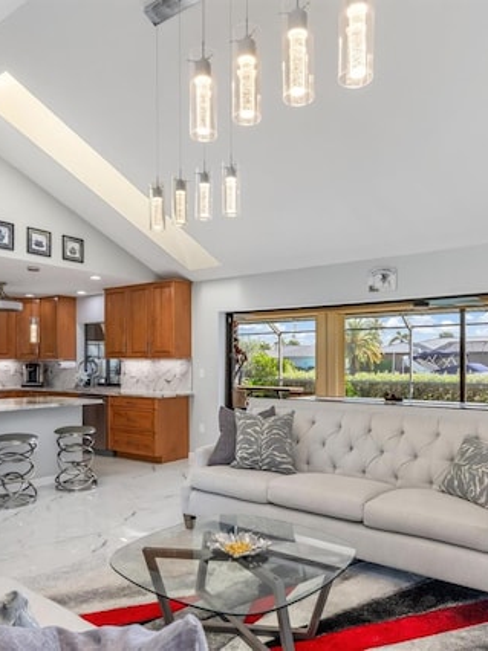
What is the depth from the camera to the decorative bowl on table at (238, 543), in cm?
255.5
